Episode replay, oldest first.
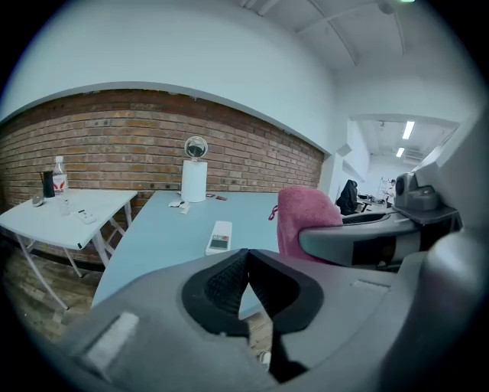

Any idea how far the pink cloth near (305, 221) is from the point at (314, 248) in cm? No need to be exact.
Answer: 3
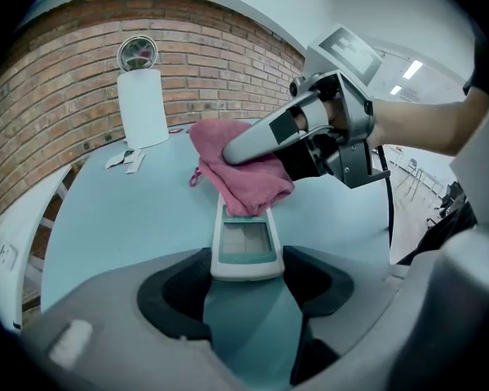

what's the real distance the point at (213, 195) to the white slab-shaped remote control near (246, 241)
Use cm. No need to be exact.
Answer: 8
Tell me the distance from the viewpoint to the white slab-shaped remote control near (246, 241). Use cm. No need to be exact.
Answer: 10
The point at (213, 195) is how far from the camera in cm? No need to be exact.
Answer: 16
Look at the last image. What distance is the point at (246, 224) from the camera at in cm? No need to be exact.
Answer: 10
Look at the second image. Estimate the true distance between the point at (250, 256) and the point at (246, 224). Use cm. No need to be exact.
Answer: 3
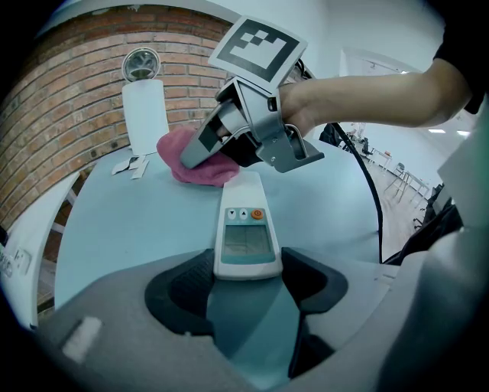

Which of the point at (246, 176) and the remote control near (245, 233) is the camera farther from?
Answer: point at (246, 176)
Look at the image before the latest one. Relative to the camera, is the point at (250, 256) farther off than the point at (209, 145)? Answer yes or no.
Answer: no
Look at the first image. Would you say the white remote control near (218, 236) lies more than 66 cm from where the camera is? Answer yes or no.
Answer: no
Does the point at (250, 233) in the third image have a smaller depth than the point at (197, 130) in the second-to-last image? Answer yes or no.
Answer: yes
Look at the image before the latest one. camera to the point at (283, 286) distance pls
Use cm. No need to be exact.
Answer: 9
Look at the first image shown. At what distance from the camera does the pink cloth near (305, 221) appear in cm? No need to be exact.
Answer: 11
